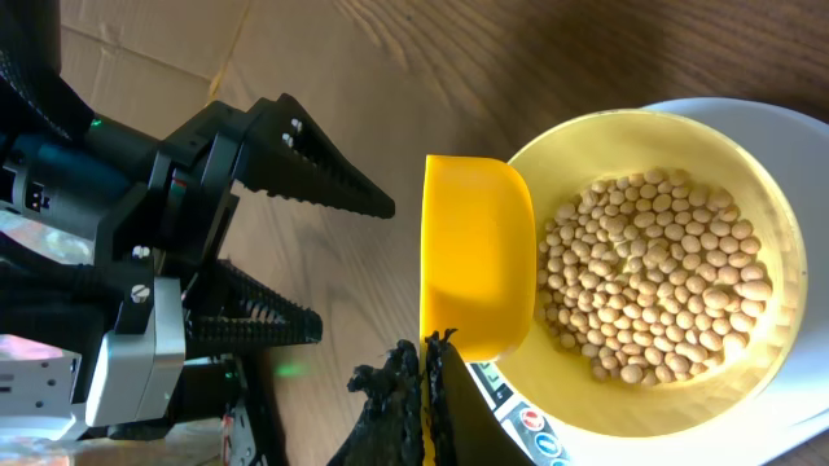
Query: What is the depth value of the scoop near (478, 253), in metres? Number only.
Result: 0.113
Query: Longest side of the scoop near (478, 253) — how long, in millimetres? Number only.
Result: 58
